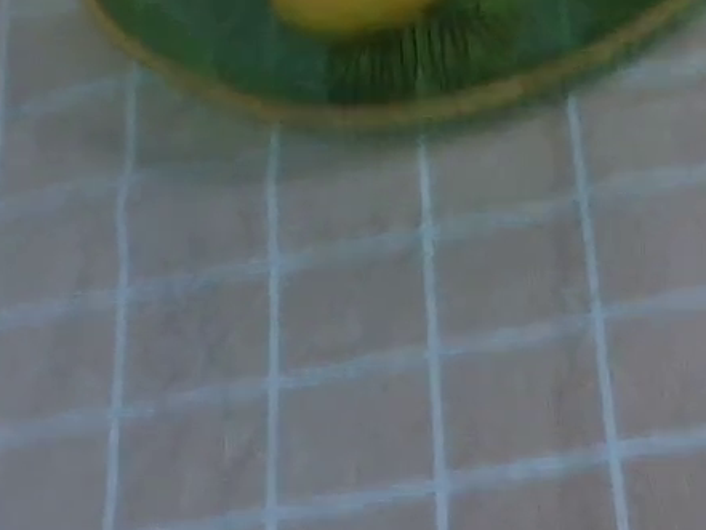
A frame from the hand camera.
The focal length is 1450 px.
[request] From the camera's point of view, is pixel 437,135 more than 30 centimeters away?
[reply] yes
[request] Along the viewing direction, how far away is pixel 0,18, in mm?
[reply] 542 millimeters
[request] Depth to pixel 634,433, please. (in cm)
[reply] 37.7 centimeters
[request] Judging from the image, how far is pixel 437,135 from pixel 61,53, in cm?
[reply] 14.6 centimeters
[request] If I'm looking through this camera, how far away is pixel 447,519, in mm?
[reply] 381 millimeters
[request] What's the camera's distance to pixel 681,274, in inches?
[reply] 15.7 inches
